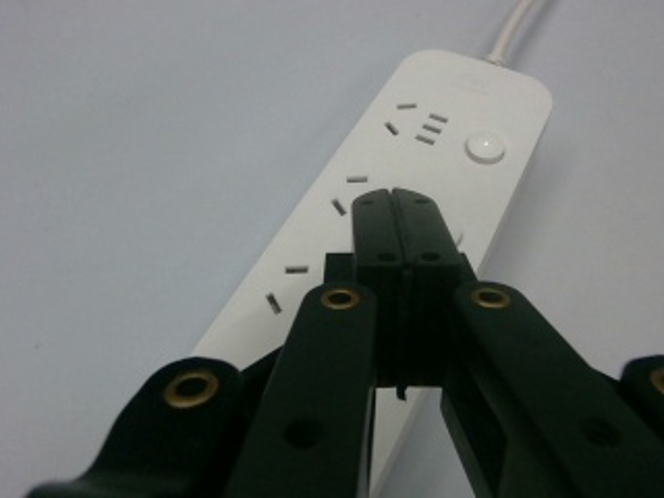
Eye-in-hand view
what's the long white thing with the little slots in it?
a power strip
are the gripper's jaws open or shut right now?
they're shut, with the two tips pressed together.
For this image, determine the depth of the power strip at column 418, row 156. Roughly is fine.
18 cm
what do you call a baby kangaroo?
a joey
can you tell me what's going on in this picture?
a black robot gripper is held over a white power strip lying on a plain pale surface.
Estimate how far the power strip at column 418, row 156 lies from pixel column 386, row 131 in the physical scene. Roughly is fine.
2 cm
